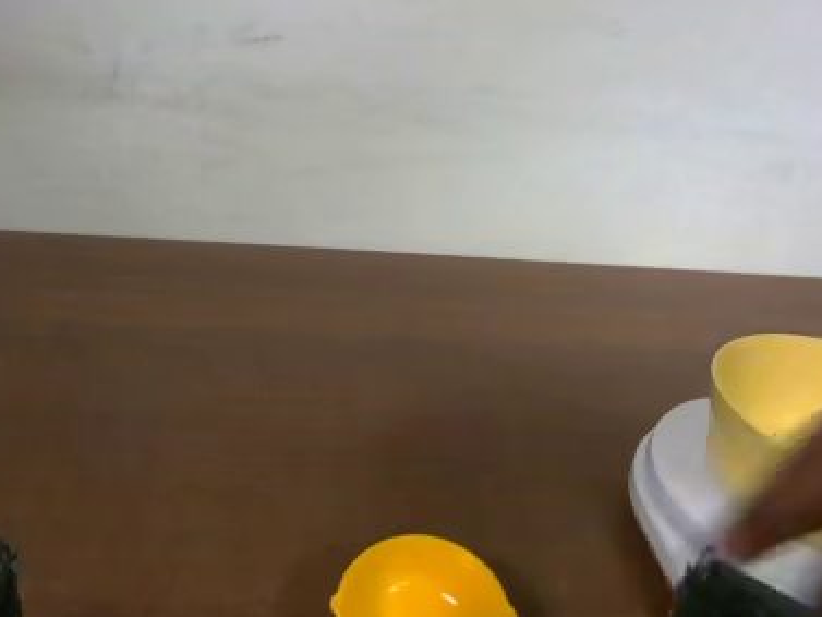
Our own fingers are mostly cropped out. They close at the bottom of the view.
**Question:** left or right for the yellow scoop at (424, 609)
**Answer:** Right

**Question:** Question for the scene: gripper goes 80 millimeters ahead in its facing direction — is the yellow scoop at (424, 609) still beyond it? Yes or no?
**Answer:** Yes

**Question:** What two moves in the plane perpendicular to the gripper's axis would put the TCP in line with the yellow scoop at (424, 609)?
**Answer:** Right by 27 millimeters and down by 148 millimeters

